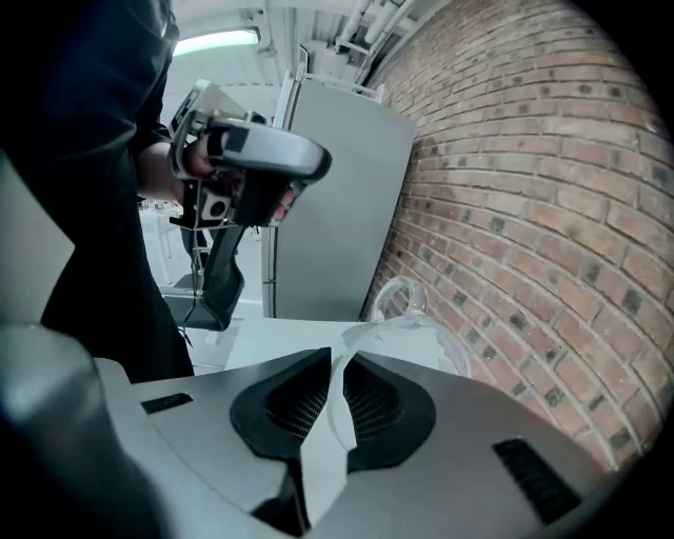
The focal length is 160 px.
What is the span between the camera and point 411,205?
65.4 cm

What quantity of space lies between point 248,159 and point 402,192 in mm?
797

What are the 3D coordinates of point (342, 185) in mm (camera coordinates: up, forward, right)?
(321, 567, 19)

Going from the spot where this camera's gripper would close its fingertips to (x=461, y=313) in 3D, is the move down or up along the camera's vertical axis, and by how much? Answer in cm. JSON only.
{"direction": "down", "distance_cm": 7.4}

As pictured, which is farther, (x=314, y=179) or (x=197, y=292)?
(x=197, y=292)

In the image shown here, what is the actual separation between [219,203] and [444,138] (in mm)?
752

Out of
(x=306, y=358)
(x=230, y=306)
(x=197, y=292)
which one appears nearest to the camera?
(x=306, y=358)

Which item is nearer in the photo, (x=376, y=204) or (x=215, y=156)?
(x=215, y=156)

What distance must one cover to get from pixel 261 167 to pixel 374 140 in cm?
62.1

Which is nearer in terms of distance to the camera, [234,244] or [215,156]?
[215,156]

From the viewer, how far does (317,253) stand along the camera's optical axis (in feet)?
2.21

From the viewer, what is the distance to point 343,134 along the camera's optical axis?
474mm

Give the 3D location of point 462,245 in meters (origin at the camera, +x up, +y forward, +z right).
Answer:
(0.074, 0.410, 0.378)

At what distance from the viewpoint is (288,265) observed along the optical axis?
66.5cm

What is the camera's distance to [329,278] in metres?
0.75

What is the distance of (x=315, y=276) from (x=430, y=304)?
487mm

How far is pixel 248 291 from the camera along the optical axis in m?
2.63

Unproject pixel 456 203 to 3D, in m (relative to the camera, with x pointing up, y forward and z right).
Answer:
(0.216, 0.428, 0.386)

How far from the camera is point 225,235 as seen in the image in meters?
0.52

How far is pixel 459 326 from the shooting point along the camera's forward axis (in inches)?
15.36

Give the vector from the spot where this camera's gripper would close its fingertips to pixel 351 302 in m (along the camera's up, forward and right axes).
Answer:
(-0.124, 0.749, 0.079)

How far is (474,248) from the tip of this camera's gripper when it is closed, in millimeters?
487

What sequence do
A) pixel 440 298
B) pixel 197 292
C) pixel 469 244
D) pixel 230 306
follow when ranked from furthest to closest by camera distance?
pixel 230 306 > pixel 197 292 > pixel 440 298 > pixel 469 244

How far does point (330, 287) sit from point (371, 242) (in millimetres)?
291

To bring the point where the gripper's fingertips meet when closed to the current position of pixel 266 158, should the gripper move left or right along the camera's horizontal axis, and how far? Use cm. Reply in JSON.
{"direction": "left", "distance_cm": 4.1}

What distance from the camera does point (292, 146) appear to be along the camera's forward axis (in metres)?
0.09

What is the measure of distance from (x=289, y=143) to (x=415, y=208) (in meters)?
0.68
